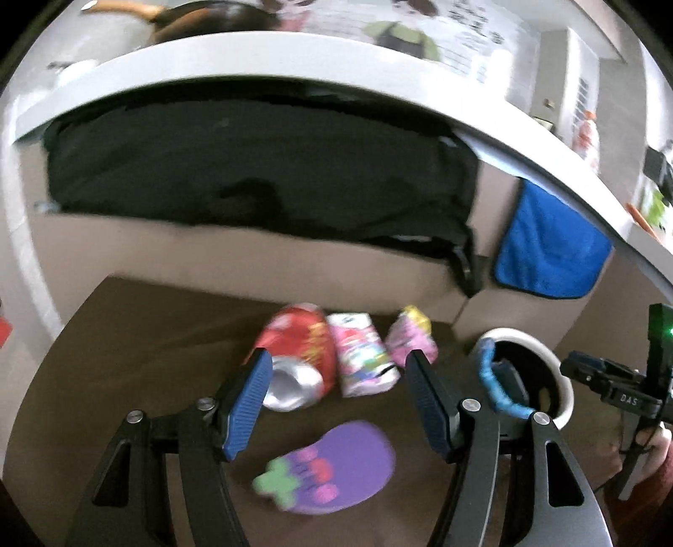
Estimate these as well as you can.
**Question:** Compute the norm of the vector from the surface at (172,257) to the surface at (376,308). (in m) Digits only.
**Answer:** 0.308

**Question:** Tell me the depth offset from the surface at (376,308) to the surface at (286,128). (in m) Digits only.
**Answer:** -0.153

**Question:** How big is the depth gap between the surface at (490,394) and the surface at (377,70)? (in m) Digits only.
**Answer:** 0.104

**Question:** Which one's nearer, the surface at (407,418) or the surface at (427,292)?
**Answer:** surface at (407,418)

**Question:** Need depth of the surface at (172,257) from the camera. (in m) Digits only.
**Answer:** 0.314

